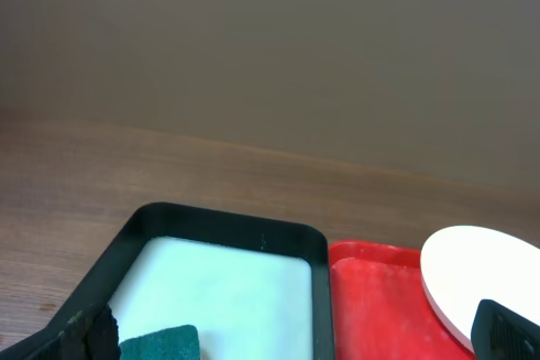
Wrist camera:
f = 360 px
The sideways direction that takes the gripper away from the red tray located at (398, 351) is left.
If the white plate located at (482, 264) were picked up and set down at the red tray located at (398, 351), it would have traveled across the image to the left.
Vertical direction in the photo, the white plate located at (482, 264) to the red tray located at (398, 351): down.
